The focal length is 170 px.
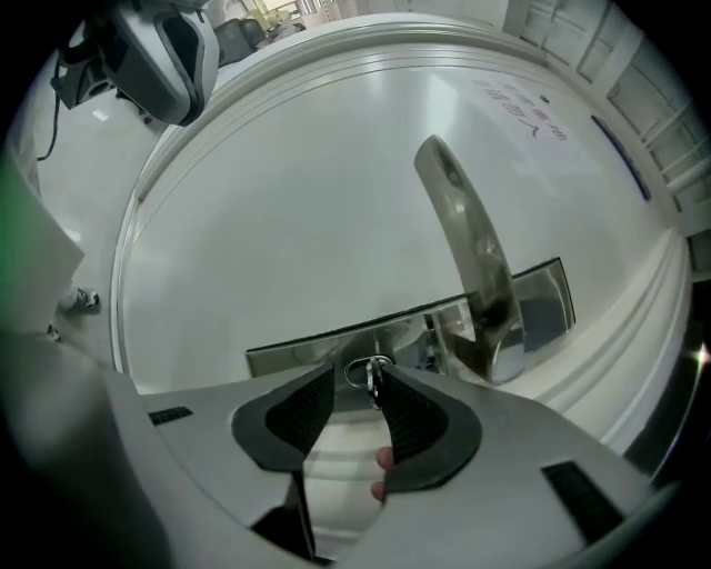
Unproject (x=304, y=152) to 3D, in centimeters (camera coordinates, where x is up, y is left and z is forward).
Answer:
(16.5, 6.6, 17.5)

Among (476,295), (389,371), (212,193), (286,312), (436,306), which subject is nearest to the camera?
(476,295)

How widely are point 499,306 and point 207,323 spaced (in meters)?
0.27

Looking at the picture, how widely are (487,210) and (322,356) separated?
19.3 cm

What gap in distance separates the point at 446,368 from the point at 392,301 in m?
0.06

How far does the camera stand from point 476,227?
6.1cm

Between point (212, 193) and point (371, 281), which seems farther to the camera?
point (212, 193)

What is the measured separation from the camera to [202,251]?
18.7cm

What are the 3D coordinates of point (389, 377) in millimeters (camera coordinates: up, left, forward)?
(-57, -20, 94)

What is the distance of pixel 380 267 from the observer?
13.6 centimetres

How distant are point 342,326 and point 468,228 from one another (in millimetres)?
110

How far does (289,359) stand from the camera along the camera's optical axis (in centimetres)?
13.4

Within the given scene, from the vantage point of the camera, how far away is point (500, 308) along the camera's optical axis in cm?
5.6

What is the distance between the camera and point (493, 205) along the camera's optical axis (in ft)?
0.40

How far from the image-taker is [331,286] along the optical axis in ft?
0.47

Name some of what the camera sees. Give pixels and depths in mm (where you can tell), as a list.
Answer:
- handle [472, 257]: 64 mm
- small metal key [372, 376]
- steel lock plate [332, 349]: 126 mm

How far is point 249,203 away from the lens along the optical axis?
0.588 ft

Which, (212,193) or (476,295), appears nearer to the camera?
(476,295)
